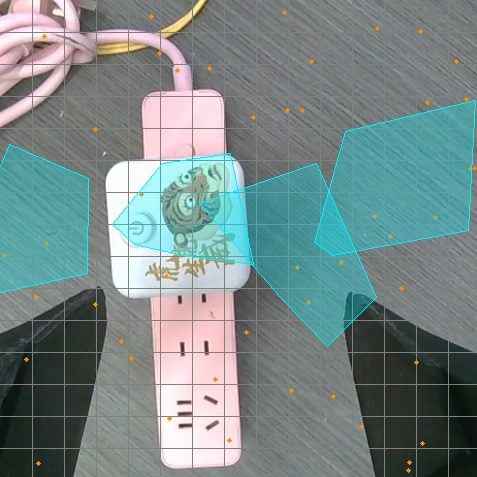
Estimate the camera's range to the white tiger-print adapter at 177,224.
0.184 m
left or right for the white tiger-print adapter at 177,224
left
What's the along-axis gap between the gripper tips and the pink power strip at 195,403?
0.012 m
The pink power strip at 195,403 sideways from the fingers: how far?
left 0.017 m
